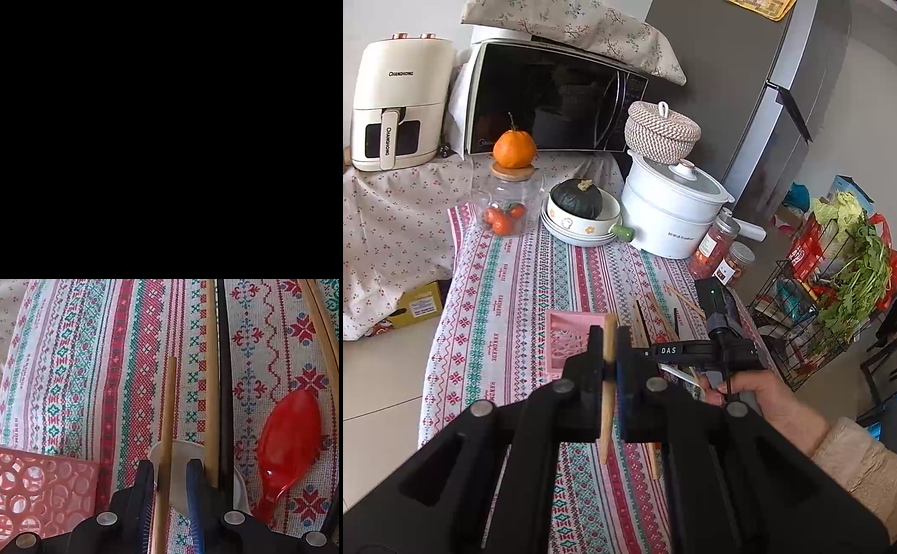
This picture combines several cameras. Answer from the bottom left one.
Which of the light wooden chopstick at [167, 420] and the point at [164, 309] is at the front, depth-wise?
The light wooden chopstick at [167, 420], I think.
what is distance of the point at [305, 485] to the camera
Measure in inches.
I'd estimate 4.1 inches.
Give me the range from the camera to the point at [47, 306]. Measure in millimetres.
I'd estimate 256 millimetres.
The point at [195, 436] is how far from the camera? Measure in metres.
Around 0.138 metres.
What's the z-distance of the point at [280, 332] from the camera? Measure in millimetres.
I'd estimate 122 millimetres.
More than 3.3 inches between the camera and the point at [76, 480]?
yes
